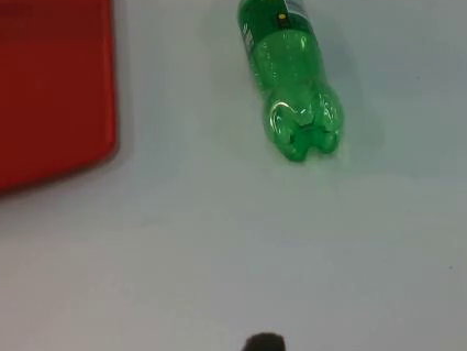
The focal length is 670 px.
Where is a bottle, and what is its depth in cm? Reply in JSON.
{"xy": [302, 116], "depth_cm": 48.7}
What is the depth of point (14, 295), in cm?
45.5
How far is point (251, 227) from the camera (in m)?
0.48
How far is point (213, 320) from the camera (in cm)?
43.3
